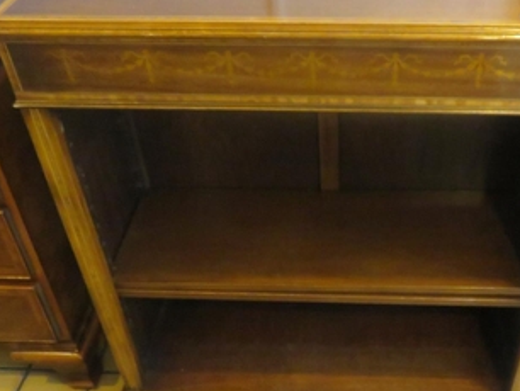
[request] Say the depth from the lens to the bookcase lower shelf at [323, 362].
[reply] about 1453 millimetres
